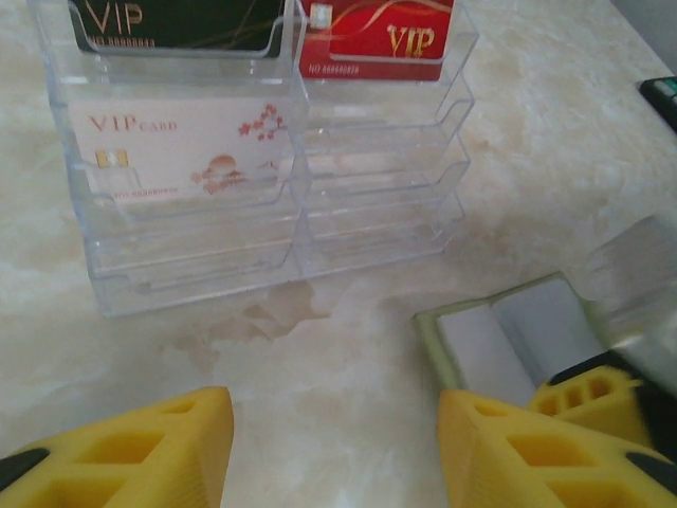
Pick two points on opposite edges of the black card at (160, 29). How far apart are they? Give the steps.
True size ≈ 8.2 cm
Edge pixels: (74, 29), (281, 29)
Size in the image = 281 − 74 = 207 px
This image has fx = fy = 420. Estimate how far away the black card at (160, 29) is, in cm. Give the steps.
Distance from the camera = focal length × true size / size in the image = 420 × 8.2 / 207 = 16.6 cm
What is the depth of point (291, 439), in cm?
19.1
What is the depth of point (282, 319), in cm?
21.6
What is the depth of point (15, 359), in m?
0.171
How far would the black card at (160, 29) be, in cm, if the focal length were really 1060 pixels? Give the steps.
Distance from the camera = focal length × true size / size in the image = 1060 × 8.2 / 207 = 42.0 cm
